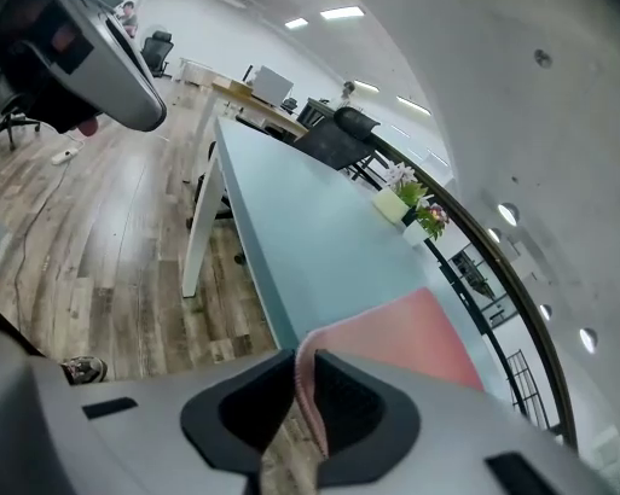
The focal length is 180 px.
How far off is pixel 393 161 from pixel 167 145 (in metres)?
2.020

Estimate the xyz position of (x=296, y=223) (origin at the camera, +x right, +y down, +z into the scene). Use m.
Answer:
(-0.015, -0.027, 0.208)

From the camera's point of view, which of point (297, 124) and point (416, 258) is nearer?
point (416, 258)

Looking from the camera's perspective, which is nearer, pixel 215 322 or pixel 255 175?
pixel 255 175

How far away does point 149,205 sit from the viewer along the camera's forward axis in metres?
0.909

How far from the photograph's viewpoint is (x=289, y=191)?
0.261m

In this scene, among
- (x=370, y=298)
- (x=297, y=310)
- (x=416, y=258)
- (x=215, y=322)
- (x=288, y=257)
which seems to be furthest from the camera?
(x=215, y=322)

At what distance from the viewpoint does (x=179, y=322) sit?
2.090 ft

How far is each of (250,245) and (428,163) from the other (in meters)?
6.183

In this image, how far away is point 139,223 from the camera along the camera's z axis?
2.620 feet

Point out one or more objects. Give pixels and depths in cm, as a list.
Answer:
- light-blue worktop (312, 236): 21.1 cm

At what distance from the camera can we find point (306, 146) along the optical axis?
1.135 meters

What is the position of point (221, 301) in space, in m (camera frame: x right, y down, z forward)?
(-0.441, 0.265, 0.826)

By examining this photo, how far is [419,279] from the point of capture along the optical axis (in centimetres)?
37.1

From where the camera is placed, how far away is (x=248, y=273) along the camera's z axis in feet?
3.389

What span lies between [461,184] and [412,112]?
2.481 metres

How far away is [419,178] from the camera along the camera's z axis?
848 millimetres

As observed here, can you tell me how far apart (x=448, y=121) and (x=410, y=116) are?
2908 mm
